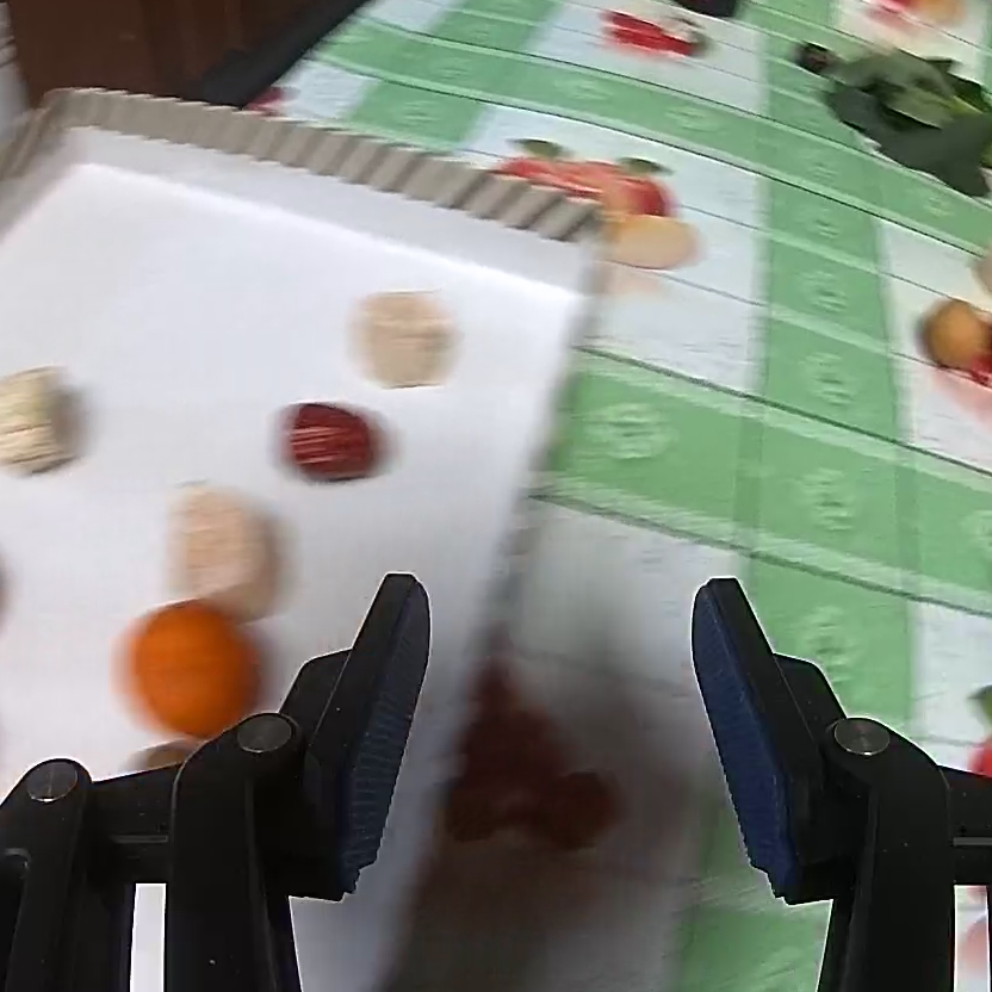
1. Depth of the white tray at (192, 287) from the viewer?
Approximately 222 millimeters.
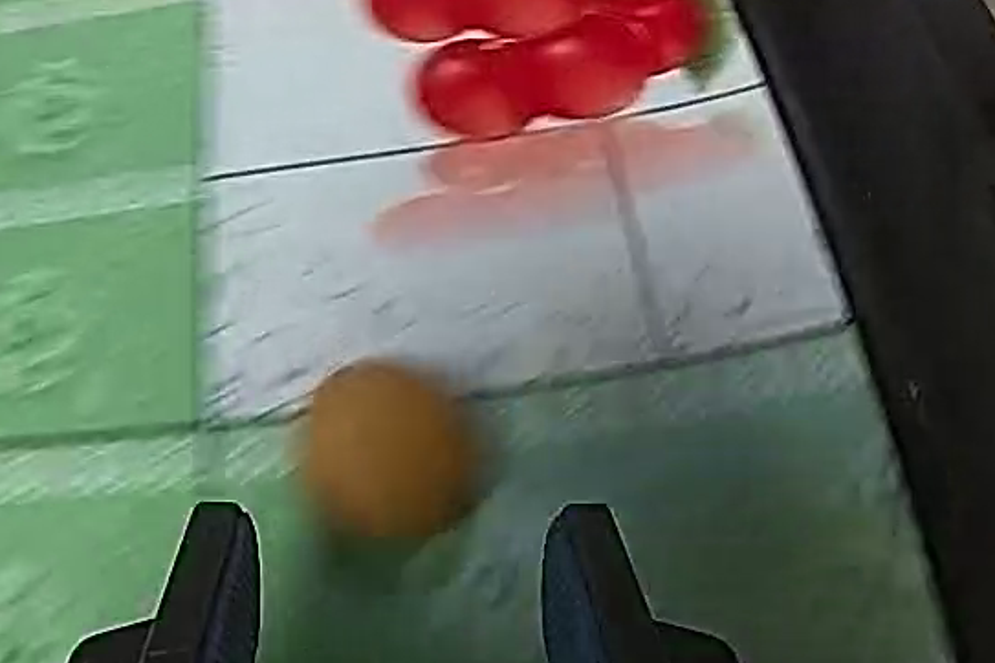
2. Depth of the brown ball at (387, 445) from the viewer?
Approximately 151 millimeters.
